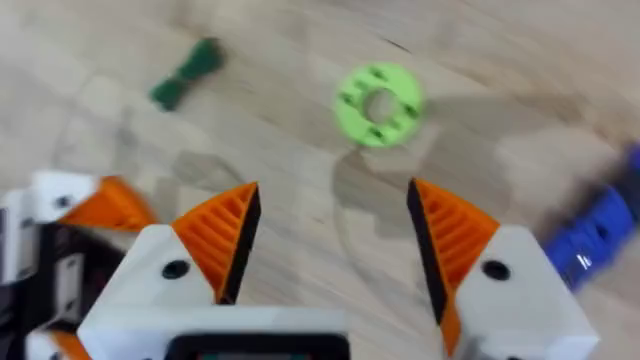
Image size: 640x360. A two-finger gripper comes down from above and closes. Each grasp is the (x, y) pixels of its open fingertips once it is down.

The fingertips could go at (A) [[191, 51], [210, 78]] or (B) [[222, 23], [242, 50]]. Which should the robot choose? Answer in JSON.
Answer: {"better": "A", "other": "misses"}

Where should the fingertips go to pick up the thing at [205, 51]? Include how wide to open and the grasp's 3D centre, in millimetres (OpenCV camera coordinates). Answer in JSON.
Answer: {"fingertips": [[188, 38], [220, 85]], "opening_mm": 66, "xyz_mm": [-140, -132, 427]}

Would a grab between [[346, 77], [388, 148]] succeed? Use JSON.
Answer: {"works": true}

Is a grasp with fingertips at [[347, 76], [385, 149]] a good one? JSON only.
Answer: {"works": true}

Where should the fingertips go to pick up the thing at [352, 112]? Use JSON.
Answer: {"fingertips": [[360, 67], [410, 134]]}

